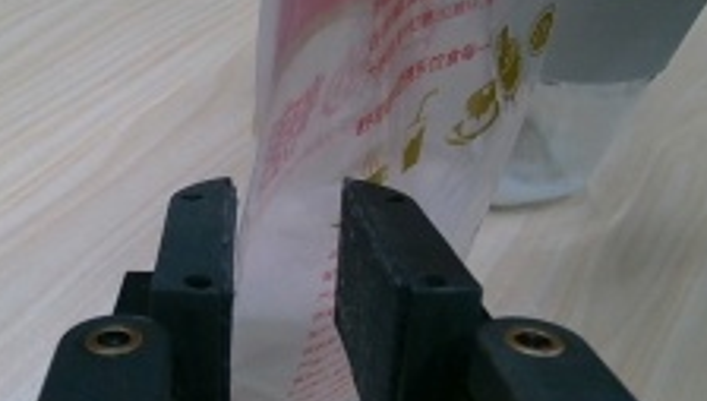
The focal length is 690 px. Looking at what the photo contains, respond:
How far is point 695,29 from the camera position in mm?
473

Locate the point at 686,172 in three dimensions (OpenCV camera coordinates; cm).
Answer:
(15.7, -1.3, 35.9)

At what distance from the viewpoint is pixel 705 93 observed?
0.42 m

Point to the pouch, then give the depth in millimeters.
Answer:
[392, 64], 115 millimeters

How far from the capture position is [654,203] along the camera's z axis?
33.6 centimetres

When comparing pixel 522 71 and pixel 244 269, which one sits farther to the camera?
pixel 522 71

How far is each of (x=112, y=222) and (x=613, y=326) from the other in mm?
195

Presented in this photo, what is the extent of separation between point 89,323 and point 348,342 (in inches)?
1.67

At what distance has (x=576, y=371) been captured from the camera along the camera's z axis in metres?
0.07

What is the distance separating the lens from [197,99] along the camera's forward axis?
316 mm

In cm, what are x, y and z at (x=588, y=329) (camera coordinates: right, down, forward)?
(8.6, 4.9, 27.0)

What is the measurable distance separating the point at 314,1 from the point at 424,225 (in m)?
0.04

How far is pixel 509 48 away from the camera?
14.0 centimetres

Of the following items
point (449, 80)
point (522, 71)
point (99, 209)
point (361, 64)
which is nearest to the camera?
point (361, 64)

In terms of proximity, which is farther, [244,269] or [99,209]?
[99,209]

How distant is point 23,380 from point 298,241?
127mm

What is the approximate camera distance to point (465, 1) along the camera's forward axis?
11.7 centimetres

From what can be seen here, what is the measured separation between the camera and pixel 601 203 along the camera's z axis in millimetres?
327
